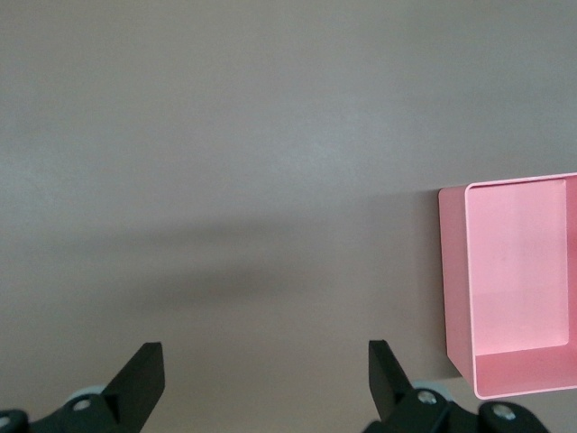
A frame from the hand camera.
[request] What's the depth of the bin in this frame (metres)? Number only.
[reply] 0.541
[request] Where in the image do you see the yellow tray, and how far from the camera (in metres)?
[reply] not in this picture
